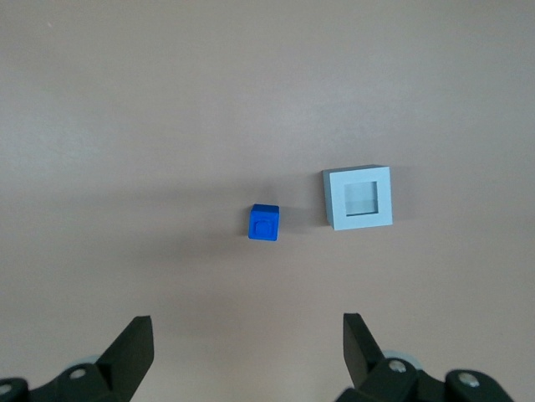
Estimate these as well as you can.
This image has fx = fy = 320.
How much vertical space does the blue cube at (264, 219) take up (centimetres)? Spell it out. Seven centimetres.
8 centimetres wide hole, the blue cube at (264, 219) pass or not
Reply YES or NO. YES.
